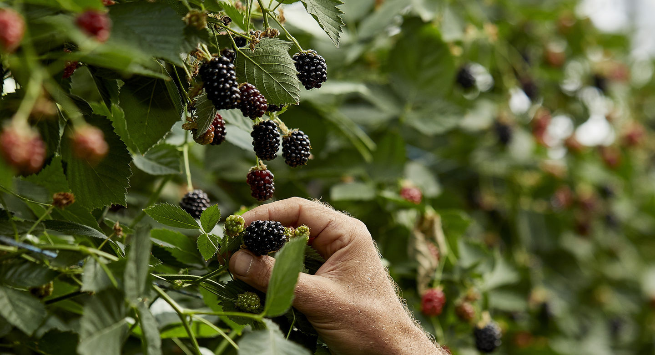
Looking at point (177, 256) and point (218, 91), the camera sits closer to point (218, 91).
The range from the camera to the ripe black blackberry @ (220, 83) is 386 mm.
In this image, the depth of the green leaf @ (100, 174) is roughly 430 mm.
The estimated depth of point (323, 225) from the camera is 489 mm.
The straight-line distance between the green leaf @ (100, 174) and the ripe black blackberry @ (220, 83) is 106 mm.
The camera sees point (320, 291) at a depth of 446 mm.
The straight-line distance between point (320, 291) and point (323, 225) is 58 mm.
